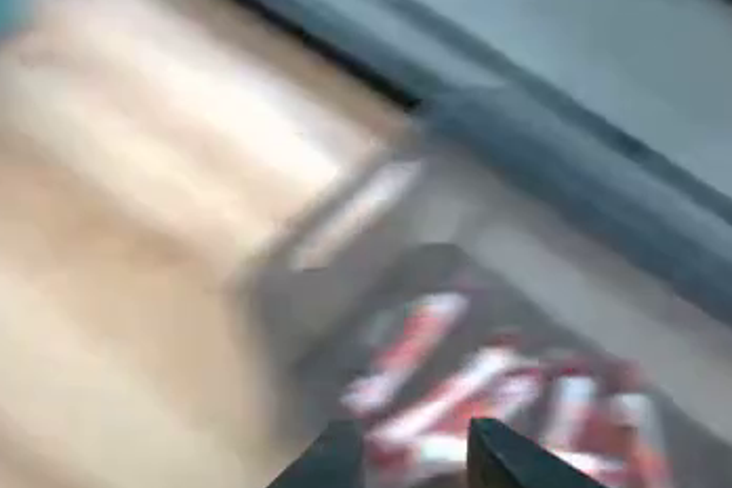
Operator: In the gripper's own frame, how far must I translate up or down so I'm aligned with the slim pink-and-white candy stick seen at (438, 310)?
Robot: Down: 3.3 centimeters
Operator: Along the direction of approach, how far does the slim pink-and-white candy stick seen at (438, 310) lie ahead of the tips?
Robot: 17.0 centimeters
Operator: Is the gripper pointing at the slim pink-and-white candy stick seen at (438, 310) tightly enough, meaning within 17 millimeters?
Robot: No
